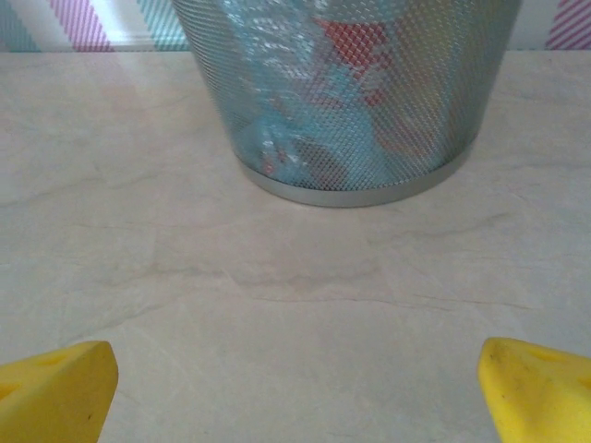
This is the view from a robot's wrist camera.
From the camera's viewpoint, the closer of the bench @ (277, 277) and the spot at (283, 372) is the spot at (283, 372).
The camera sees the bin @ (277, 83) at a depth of 18.3 centimetres.
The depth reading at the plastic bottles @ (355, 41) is 16.1 centimetres.
